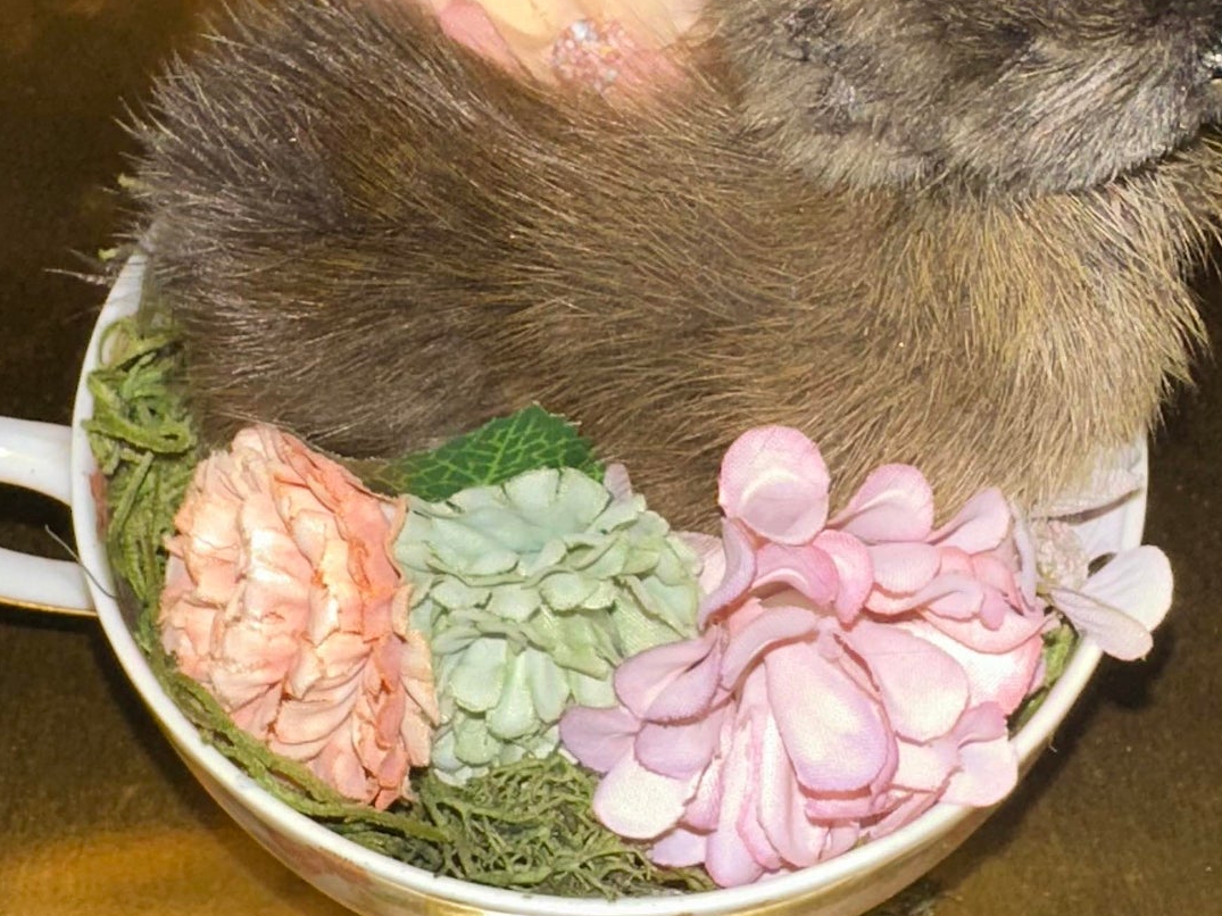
**Whats the length of the peach carnation flower at (301, 611)**
I'd put the peach carnation flower at (301, 611) at 3.3 cm.

**Grasp planning: width of the sage green fabric flower at (537, 606)?**
Close to 2.9 cm.

**How far does the pale pink fabric flower at (821, 673) sit from the peach carnation flower at (301, 611)?**
Just about 4.4 cm.

